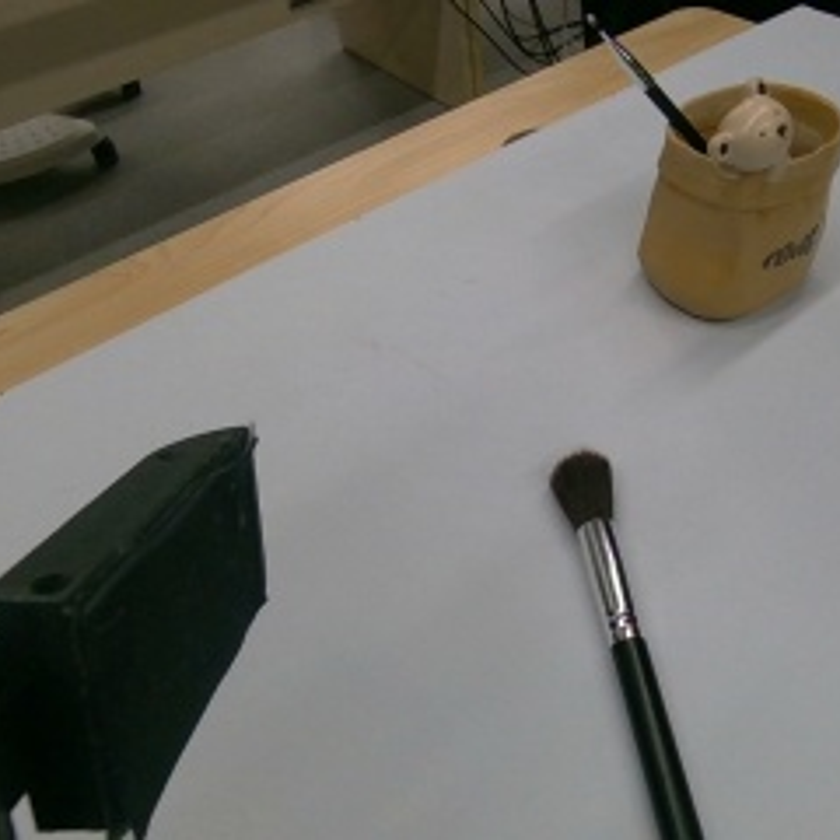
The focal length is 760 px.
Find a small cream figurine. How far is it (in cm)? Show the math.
Location: (750, 138)
Opposite edges: (730, 116), (787, 156)
Size in pixels = sqrt((787 - 730)**2 + (156 - 116)**2) = 70 px
Real size ~ 2.6 cm
Distance from the camera = focal length * real size / size in pixels = 760 * 2.6 / 70 = 28.2 cm
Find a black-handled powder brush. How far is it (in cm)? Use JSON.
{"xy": [582, 474], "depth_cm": 28.3}
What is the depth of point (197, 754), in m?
0.242
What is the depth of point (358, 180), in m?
0.499
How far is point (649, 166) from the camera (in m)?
0.445
